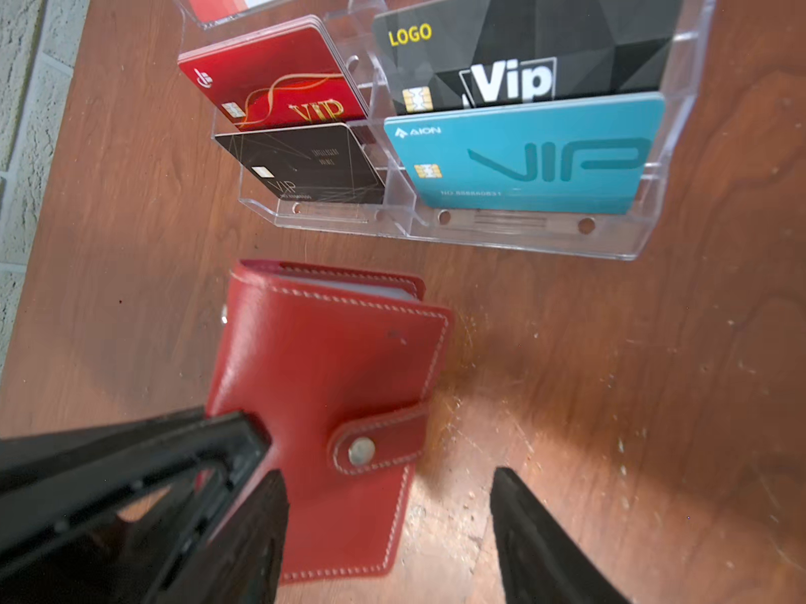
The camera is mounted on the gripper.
Seen in the photo, is the red card holder at (332,345) positioned left or right of the teal credit card?
1) right
2) left
Answer: 2
If the robot picked up the red card holder at (332,345) and carried it over to the teal credit card, would it move up or down in the image?
1) down
2) up
Answer: 2
